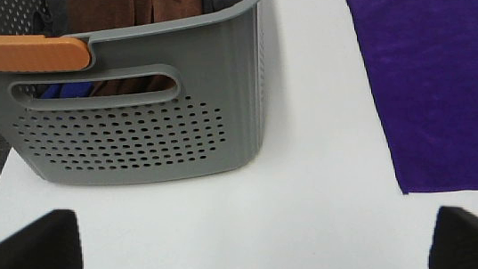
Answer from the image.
gap fingertips the orange handle	23cm
